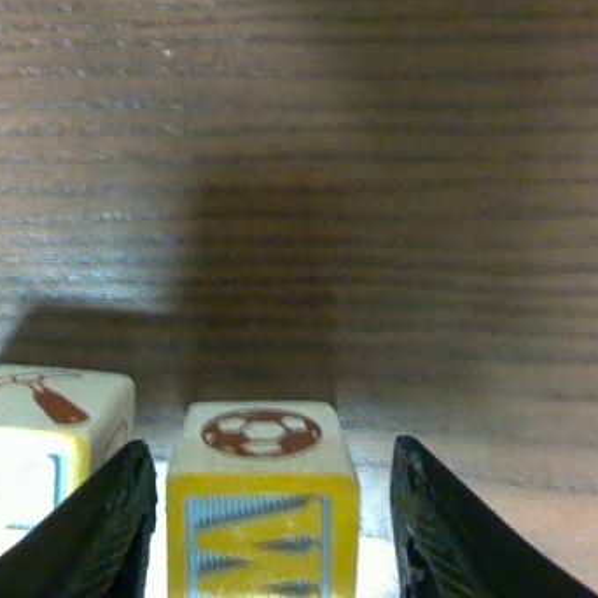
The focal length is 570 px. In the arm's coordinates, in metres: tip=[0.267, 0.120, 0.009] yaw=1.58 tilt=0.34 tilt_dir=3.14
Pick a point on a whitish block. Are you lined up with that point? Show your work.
Whitish block: pixel (261, 481)
Going straight down, the gripper lands at: (261, 489)
Gap right in the picture ≈ 0.000 m
Gap up in the picture ≈ 0.005 m
Picture right, in the arm's axes = (cos(yaw), sin(yaw)) = (cos(1.58), sin(1.58)) = (-0.009, 1.000)
Picture up, in the arm's axes = (-sin(yaw), cos(yaw)) = (-1.000, -0.009)
Move = gap right × picture right + gap up × picture up = 0.000 × (-0.009, 1.000) + 0.005 × (-1.000, -0.009) = (-0.005, 0.000) m
Goal = tip + move = (0.267, 0.120) + (-0.005, 0.000) = (0.262, 0.120) m
Distance to move = √((-0.005)² + 0.000²) = 0.005 m
Lined up (within 0.02 m)? 0.005 < 0.02, so yes
